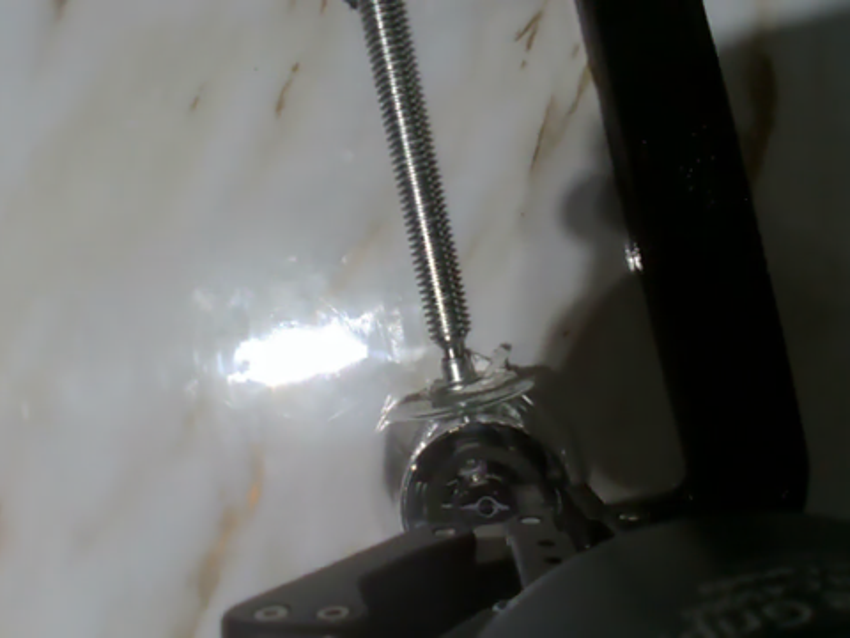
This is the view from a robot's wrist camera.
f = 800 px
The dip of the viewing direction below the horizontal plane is 88 deg.
